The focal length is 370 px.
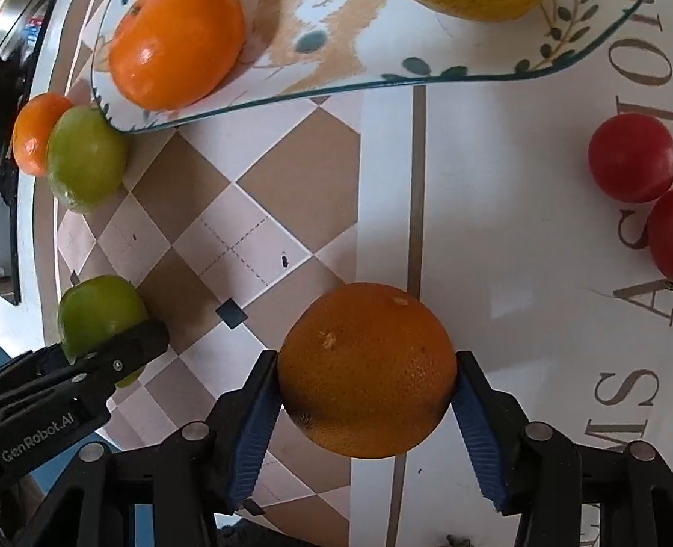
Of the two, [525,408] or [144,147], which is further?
[144,147]

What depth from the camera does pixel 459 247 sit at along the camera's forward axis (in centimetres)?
12.4

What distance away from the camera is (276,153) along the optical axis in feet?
0.487

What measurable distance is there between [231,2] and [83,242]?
7.75 inches

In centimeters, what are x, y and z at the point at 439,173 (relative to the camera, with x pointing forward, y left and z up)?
(12.3, -3.6, 3.5)

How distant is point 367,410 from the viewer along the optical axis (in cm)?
8.7

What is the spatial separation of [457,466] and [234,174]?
159 mm

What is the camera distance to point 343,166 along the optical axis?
5.41 inches

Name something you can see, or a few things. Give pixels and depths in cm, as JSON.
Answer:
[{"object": "flower-patterned oval plate", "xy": [489, 60], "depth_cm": 9.1}, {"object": "dull orange citrus", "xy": [367, 370], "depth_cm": 8.7}]

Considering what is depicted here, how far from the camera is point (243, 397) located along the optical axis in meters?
0.089

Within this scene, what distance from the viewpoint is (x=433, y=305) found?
0.428 feet

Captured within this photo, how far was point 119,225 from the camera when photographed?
199 mm

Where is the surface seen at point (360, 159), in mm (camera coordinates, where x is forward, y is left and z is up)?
(134, -9, 43)

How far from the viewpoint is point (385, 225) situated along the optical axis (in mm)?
134

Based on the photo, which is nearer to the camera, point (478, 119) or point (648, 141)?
point (648, 141)

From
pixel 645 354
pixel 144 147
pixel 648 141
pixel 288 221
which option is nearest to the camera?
pixel 648 141

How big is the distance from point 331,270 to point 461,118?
0.076m
